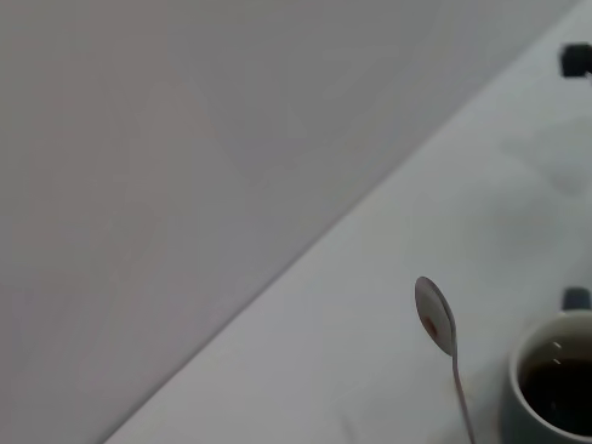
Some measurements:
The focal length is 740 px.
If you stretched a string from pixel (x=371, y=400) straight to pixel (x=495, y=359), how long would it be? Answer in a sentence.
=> I'd say 0.090 m.
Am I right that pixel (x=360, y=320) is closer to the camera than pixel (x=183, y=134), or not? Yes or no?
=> No
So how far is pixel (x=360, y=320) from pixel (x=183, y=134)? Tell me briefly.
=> 0.201 m
